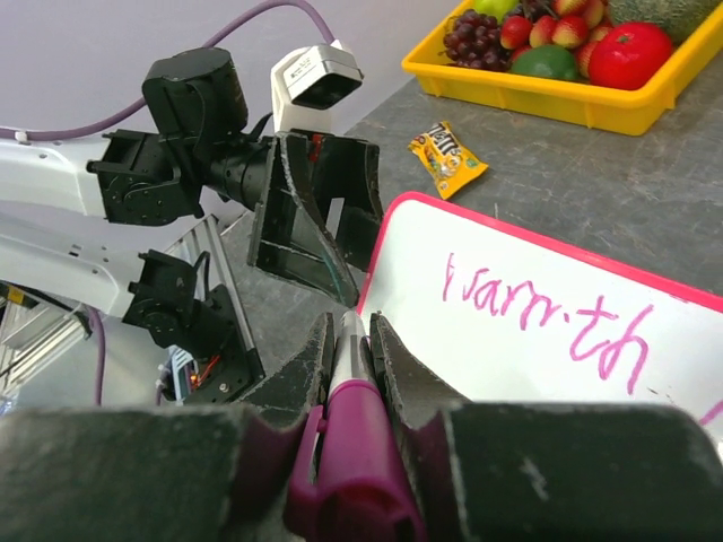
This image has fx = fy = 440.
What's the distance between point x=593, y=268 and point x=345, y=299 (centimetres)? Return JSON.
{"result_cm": 15.3}
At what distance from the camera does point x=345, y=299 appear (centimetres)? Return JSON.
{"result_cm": 29.9}
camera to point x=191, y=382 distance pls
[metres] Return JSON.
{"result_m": 0.574}
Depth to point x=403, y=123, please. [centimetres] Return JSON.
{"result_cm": 67.9}
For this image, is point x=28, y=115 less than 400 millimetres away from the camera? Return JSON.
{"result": false}
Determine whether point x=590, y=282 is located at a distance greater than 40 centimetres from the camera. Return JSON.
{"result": false}
